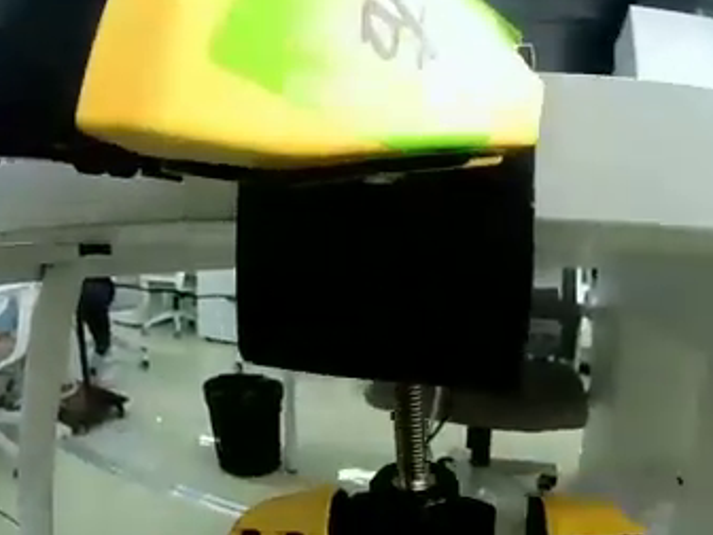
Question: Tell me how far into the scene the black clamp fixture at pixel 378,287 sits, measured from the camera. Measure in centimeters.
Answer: 6.4

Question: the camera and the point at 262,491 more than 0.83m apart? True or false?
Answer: True.

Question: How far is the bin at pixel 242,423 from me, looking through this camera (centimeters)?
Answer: 130.7

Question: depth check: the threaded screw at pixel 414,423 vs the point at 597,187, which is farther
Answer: threaded screw at pixel 414,423

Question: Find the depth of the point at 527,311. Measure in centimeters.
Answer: 5.8

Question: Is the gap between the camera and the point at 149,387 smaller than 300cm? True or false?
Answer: True.

